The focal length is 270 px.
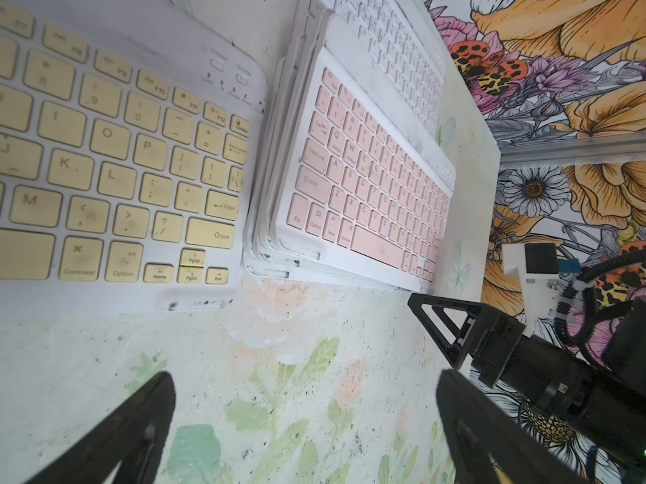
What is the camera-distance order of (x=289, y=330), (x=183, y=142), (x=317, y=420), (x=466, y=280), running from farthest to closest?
1. (x=466, y=280)
2. (x=317, y=420)
3. (x=289, y=330)
4. (x=183, y=142)

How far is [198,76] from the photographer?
14.6 centimetres

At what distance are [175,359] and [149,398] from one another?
8.7cm

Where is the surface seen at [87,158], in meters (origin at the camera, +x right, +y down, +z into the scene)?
(-0.105, -0.035, 0.115)

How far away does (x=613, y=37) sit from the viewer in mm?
365

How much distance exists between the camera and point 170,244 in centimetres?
14.5

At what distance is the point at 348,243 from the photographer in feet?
0.685

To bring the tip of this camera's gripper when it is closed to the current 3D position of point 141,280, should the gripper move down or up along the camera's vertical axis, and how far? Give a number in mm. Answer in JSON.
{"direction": "up", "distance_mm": 29}

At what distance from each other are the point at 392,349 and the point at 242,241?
0.253 m

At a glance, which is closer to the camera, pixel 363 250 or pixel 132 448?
pixel 132 448

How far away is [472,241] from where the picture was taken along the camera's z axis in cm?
54.2

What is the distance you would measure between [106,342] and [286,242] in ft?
0.338

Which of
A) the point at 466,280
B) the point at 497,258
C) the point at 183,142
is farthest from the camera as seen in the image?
the point at 497,258

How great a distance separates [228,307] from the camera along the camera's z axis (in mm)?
177

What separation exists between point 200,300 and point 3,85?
11.8cm

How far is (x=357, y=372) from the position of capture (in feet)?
0.960

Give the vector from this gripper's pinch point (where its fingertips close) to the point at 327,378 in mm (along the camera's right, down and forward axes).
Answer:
(8, 72, 162)

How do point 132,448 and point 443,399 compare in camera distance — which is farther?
point 443,399

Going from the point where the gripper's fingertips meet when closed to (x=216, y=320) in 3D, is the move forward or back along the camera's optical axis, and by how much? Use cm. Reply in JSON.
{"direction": "forward", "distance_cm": 7.6}

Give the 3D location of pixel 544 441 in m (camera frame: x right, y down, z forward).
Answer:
(0.452, 0.382, 0.591)

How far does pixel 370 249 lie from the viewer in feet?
0.755

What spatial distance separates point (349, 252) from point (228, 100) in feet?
0.418

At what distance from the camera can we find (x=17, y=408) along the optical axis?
0.110m

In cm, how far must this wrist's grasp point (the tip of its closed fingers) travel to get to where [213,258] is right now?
9.8

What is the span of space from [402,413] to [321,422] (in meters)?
0.178

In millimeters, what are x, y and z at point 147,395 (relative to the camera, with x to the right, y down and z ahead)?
(-52, 43, 79)
